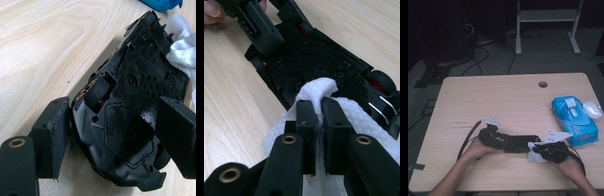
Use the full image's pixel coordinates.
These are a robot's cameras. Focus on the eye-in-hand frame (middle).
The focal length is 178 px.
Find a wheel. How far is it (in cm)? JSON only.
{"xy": [380, 82], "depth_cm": 10.0}
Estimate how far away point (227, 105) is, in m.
0.163
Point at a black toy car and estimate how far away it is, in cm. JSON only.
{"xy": [317, 61], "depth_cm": 14.1}
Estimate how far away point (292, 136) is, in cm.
6.9
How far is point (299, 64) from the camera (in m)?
0.146
